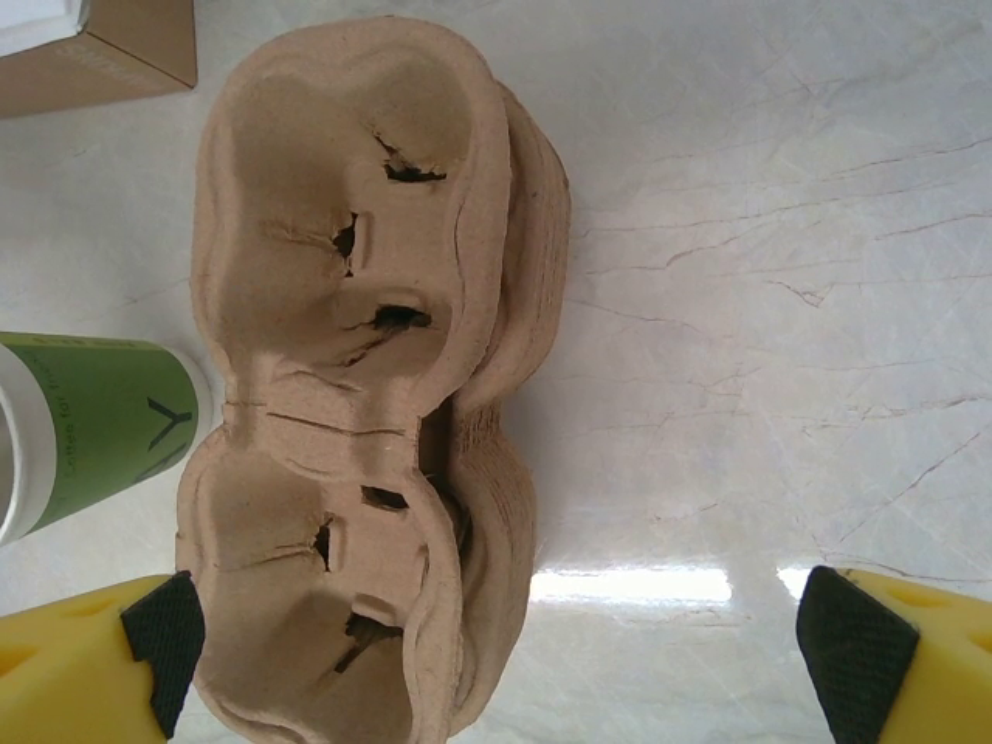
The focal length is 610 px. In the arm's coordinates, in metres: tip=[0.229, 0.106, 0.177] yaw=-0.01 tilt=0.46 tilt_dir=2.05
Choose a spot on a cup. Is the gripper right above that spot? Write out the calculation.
Cup: at (101, 414)
Where the gripper would land: (586, 436)
Offset right in the image ≈ -0.169 m
Offset up in the image ≈ 0.015 m
Image right, in the arm's axes = (cos(yaw), sin(yaw)) = (cos(-0.01), sin(-0.01)) = (1.000, -0.010)
Image up, in the arm's axes = (-sin(yaw), cos(yaw)) = (0.010, 1.000)
Move = offset right * image right + offset up * image up = -0.169 * (1.000, -0.010) + 0.015 * (0.010, 1.000) = (-0.169, 0.017) m
Goal = tip + move = (0.229, 0.106) + (-0.169, 0.017) = (0.060, 0.123) m
Length of the move = sqrt((-0.169)^2 + 0.017^2) = 0.170 m
Lined up (within 0.02 m)? 0.170 >= 0.02, so no
